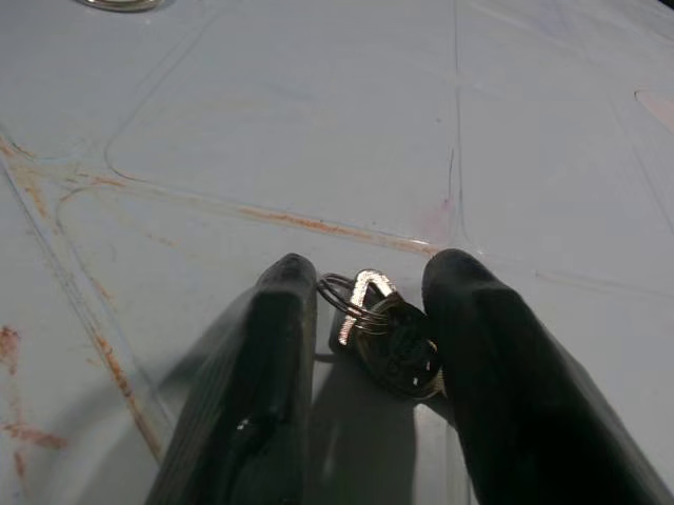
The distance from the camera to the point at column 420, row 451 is 9 centimetres.
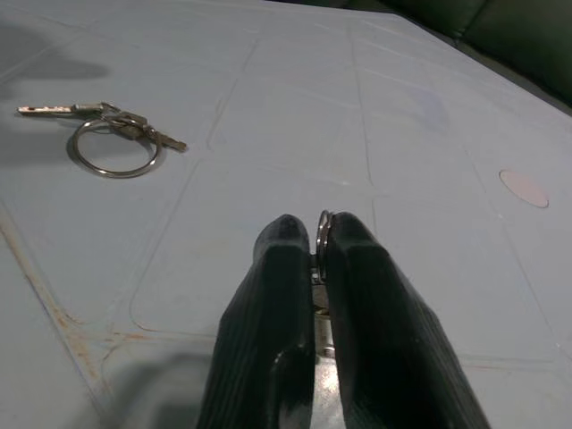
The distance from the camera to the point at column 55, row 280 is 12 centimetres.
